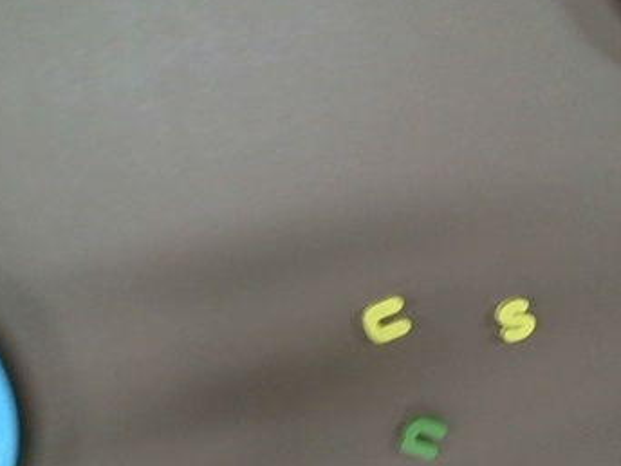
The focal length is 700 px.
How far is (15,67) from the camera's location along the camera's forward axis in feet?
1.207

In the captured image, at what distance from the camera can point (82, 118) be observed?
1.229 ft

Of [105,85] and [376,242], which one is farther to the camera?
[376,242]

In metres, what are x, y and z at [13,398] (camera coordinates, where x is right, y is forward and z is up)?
(-0.168, 0.386, -0.093)

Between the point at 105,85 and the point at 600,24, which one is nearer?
the point at 105,85

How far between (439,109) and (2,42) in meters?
0.231

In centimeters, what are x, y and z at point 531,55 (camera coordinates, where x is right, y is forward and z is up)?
(12.2, 40.0, 9.7)

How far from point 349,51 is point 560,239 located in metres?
0.164

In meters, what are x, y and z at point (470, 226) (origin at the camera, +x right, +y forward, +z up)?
(0.092, 0.408, 0.003)

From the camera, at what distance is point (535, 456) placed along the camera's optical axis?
1.416ft

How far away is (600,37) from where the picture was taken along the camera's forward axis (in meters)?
0.404

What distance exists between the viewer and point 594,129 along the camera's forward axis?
41.0 cm

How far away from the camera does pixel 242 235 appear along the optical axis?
0.392m

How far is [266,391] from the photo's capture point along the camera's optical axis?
0.404m

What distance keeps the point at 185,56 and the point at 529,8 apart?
0.619ft

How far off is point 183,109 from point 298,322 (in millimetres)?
133

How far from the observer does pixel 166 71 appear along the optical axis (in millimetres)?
377

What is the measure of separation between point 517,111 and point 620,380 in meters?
0.181

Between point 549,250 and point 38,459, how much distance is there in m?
0.324

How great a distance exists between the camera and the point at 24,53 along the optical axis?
0.368 metres
